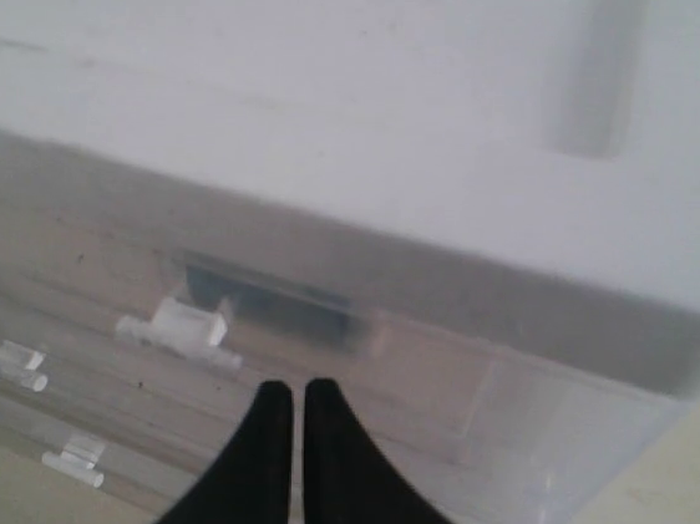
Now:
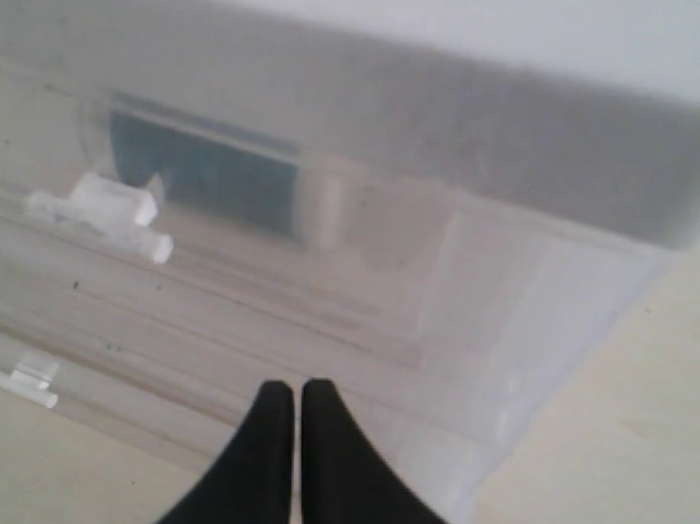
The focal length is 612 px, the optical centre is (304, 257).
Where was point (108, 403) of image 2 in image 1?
[151, 482]
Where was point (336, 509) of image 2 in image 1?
on the gripper
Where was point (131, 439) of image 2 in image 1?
hidden
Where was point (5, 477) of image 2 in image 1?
out of view
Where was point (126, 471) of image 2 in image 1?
out of view
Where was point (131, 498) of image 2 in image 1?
out of view
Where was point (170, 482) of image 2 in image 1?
out of view
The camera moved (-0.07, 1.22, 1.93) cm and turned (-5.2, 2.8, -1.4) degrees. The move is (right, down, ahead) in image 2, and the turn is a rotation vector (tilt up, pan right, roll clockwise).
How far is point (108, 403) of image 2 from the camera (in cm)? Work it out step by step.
Match in image 1: (151, 482)
Lens distortion: small
Corrected for the turn = (151, 482) rotated by (5.2, -2.8, 1.4) degrees = (119, 419)
Disparity in y = 419 - 403 = 16 px
Pixels from centre = 419 - 257 = 162 px
Depth = (focal length × move down - pixels from centre × move ahead) / disparity = (612 × 1.22 - 162 × 1.93) / 16 = (746.64 - 312.66) / 16 = 433.98 / 16 = 27.1 cm
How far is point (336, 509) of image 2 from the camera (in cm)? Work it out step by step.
Match in image 1: it moves with the camera, so can't triangulate
Estimated depth ≈ 7.4 cm
